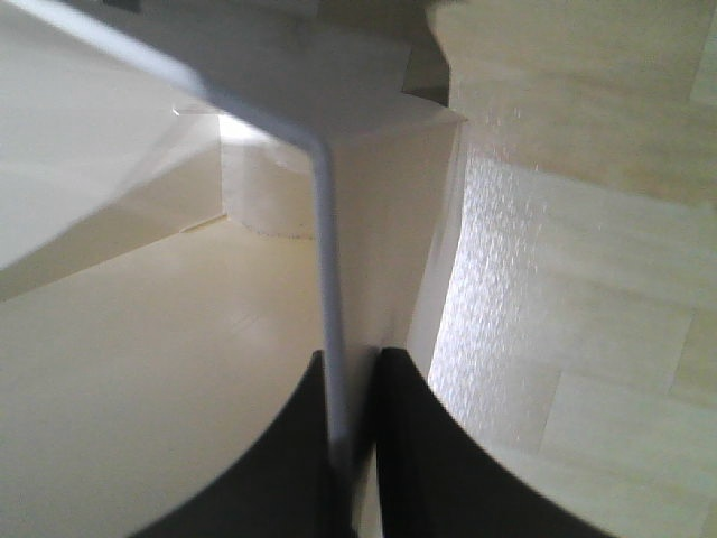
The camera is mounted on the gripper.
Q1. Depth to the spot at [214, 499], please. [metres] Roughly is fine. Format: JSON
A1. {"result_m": 0.07}

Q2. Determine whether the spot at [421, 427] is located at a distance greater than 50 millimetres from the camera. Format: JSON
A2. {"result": true}

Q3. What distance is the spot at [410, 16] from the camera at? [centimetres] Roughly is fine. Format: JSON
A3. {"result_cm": 71}

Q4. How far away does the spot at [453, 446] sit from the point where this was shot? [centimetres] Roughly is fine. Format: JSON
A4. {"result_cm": 8}

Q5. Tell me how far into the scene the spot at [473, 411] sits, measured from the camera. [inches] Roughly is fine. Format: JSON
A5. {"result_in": 30}

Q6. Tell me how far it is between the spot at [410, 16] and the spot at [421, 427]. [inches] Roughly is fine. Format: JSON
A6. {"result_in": 28}

